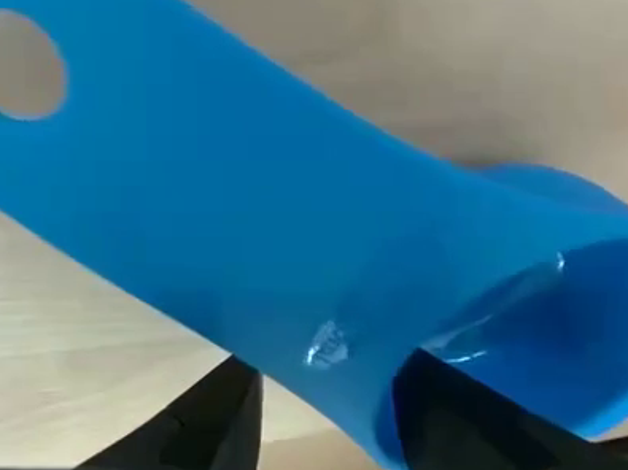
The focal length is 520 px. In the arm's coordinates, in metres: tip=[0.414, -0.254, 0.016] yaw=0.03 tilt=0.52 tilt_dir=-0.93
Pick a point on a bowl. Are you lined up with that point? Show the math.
Bowl: at (345, 380)
Where the gripper would land: (325, 363)
Gap right in the picture ~ -0.005 m, after correcting for the viewing angle (in raw pixels, the point is right of the landing spot)
Gap up in the picture ~ 0.021 m, after correcting for the viewing angle (in raw pixels, the point is below the landing spot)
Picture right, in the arm's axes = (cos(yaw), sin(yaw)) = (cos(0.03), sin(0.03)) = (1.000, 0.030)
Picture up, in the arm's axes = (-sin(yaw), cos(yaw)) = (-0.030, 1.000)
Move = gap right * picture right + gap up * picture up = -0.005 * (1.000, 0.030) + 0.021 * (-0.030, 1.000) = (-0.006, 0.021) m
Target = tip + move = (0.414, -0.254) + (-0.006, 0.021) = (0.408, -0.233) m
Length of the move = sqrt((-0.006)**2 + 0.021**2) = 0.022 m
Lined up (within 0.02 m)? 0.022 >= 0.02, so no
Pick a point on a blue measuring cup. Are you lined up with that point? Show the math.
Blue measuring cup: at (290, 221)
Where the gripper would land: (325, 363)
Gap right in the picture ~ -0.013 m
Gap up in the picture ~ 0.050 m
Picture right, in the arm's axes = (cos(yaw), sin(yaw)) = (cos(0.03), sin(0.03)) = (1.000, 0.030)
Picture up, in the arm's axes = (-sin(yaw), cos(yaw)) = (-0.030, 1.000)
Move = gap right * picture right + gap up * picture up = -0.013 * (1.000, 0.030) + 0.050 * (-0.030, 1.000) = (-0.014, 0.050) m
Target = tip + move = (0.414, -0.254) + (-0.014, 0.050) = (0.400, -0.204) m
Length of the move = sqrt((-0.014)**2 + 0.050**2) = 0.052 m
Lined up (within 0.02 m)? 0.052 >= 0.02, so no
